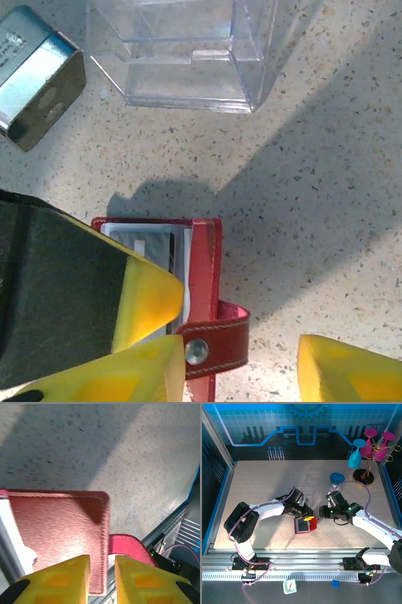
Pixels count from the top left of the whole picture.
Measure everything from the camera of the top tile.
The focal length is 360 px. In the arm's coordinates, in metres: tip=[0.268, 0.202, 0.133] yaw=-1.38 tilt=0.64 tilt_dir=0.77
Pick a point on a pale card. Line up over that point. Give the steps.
Pale card: at (145, 243)
Spot straight below the gripper: (320, 294)
Gap right in the image: about -0.114 m
Gap up in the image: about 0.029 m
Image right, in the arm's axes = (cos(yaw), sin(yaw)) = (cos(-1.38), sin(-1.38)) = (0.190, -0.982)
Image up, in the arm's axes = (-sin(yaw), cos(yaw)) = (0.982, 0.190)
Move = gap right * image right + gap up * image up = -0.114 * (0.190, -0.982) + 0.029 * (0.982, 0.190) = (0.007, 0.117) m
Goal = tip + move = (0.268, 0.202) + (0.007, 0.117) = (0.275, 0.319) m
Distance to move = sqrt(0.007^2 + 0.117^2) = 0.117 m
Lined up before moving (within 0.02 m)? 0.117 >= 0.02, so no
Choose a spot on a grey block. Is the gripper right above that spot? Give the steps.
Grey block: at (21, 73)
Spot straight below the gripper: (320, 294)
Gap right in the image: about -0.075 m
Gap up in the image: about 0.086 m
Image right, in the arm's axes = (cos(yaw), sin(yaw)) = (cos(-1.38), sin(-1.38)) = (0.190, -0.982)
Image up, in the arm's axes = (-sin(yaw), cos(yaw)) = (0.982, 0.190)
Move = gap right * image right + gap up * image up = -0.075 * (0.190, -0.982) + 0.086 * (0.982, 0.190) = (0.070, 0.090) m
Goal = tip + move = (0.268, 0.202) + (0.070, 0.090) = (0.338, 0.292) m
Distance to move = sqrt(0.070^2 + 0.090^2) = 0.114 m
Lined up (within 0.02 m)? 0.114 >= 0.02, so no
